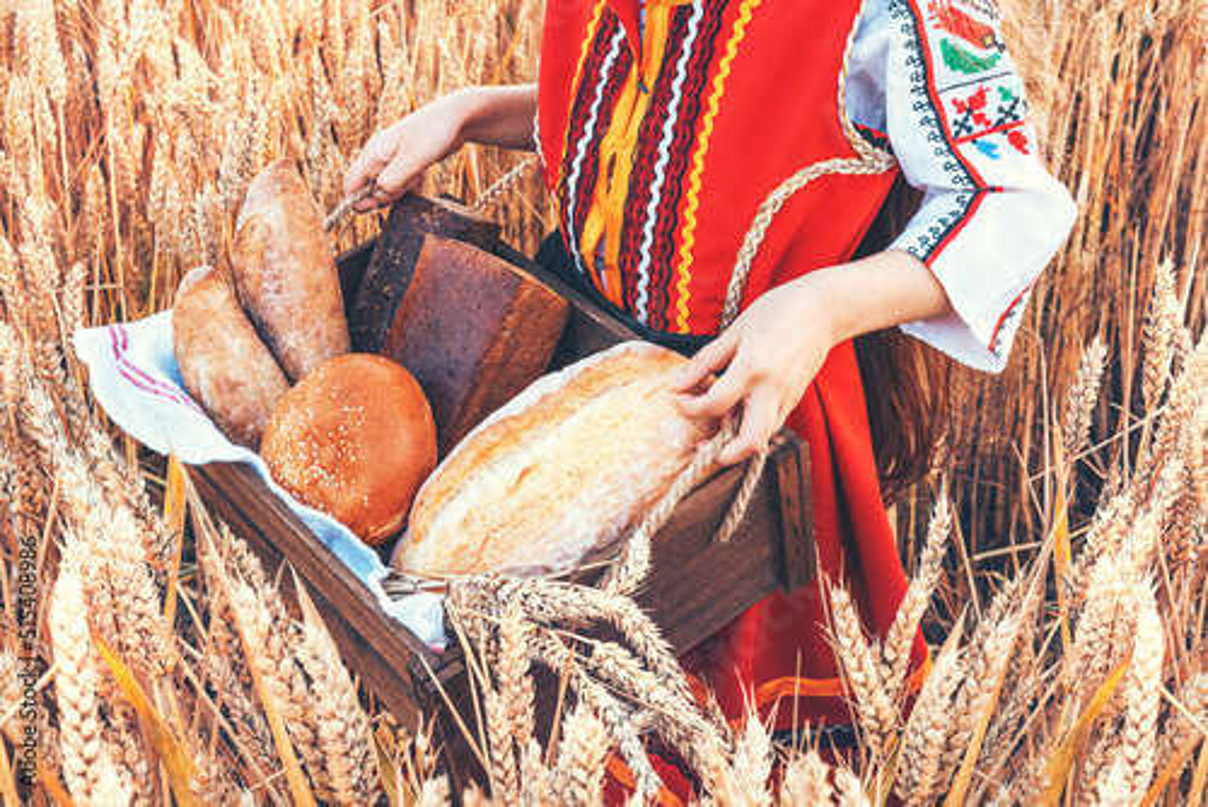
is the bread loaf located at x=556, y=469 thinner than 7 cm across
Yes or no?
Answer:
No.
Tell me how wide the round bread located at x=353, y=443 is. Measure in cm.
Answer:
About 13.1 cm.
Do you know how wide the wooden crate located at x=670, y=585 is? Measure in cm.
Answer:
About 36.7 cm.
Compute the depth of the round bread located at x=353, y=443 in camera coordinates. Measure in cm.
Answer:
About 103.6 cm.
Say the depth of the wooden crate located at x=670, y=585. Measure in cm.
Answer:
About 98.0 cm.
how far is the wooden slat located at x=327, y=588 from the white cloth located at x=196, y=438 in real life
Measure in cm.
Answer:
About 16.2 cm.
